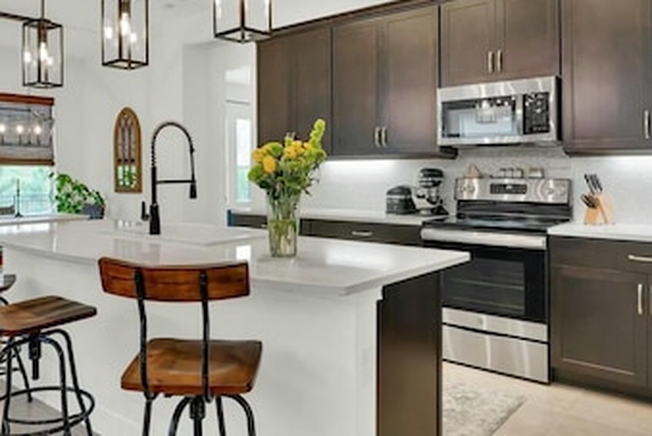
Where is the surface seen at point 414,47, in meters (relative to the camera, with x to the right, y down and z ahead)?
(0.66, -1.32, 4.47)

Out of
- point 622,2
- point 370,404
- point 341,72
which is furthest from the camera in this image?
point 341,72

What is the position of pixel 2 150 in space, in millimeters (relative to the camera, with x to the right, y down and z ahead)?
(-4389, -901, 7347)

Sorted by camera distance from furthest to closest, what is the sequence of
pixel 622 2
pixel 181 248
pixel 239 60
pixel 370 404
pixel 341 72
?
pixel 239 60, pixel 341 72, pixel 622 2, pixel 181 248, pixel 370 404

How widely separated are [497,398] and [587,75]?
79.5 inches

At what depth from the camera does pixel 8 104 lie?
24.1 ft

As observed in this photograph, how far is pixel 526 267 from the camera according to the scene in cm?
383

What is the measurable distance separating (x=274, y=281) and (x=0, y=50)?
23.6 ft

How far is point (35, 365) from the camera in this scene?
294cm

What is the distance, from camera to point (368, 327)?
6.61 ft

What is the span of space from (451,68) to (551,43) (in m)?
0.68

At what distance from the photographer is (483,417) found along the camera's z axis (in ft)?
10.9

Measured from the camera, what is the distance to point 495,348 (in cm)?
400

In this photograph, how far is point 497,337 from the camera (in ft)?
13.1

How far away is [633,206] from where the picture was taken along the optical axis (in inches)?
158

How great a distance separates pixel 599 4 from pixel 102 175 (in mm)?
6422

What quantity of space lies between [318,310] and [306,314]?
0.06m

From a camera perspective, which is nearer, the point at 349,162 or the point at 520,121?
the point at 520,121

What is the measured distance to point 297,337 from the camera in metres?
2.13

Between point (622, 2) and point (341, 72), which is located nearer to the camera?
point (622, 2)

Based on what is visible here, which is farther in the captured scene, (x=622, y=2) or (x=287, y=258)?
(x=622, y=2)

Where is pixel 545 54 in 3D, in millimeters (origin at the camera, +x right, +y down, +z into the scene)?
(1398, -1076, 3925)

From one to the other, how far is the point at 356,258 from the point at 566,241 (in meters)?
1.90
